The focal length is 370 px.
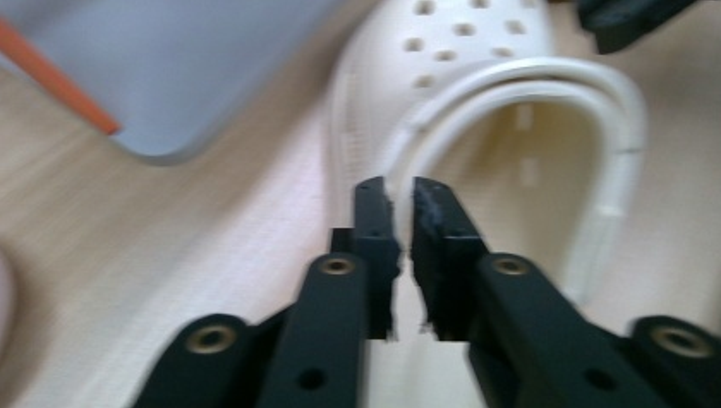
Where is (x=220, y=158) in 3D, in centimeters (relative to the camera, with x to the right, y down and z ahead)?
(-7.5, -2.4, 19.9)

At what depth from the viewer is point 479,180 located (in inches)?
8.45

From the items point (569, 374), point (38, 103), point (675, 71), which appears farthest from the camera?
point (675, 71)

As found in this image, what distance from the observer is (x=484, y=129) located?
21.6 cm

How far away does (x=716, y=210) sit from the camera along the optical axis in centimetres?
23.1

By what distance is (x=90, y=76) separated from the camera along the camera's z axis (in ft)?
0.65

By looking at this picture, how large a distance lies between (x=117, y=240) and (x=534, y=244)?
0.21 m

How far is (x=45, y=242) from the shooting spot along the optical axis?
17.3 cm

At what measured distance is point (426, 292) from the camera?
0.290ft

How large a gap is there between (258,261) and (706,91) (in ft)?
1.07

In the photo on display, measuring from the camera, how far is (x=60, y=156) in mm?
188

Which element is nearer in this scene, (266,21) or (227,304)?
(227,304)

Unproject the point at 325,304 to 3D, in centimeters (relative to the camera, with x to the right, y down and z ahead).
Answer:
(-0.6, 1.7, 6.4)

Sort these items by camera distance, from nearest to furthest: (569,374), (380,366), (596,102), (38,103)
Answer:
1. (569,374)
2. (596,102)
3. (380,366)
4. (38,103)

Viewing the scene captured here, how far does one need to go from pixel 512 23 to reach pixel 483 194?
0.09 metres

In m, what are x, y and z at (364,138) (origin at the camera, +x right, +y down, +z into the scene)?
(0.002, -0.029, 0.165)

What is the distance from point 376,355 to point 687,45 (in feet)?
1.06

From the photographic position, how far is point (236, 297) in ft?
0.58

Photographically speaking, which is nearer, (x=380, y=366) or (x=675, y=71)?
(x=380, y=366)

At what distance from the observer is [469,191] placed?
0.21 meters

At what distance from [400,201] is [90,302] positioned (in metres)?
0.15

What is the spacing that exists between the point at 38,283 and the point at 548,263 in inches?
9.74
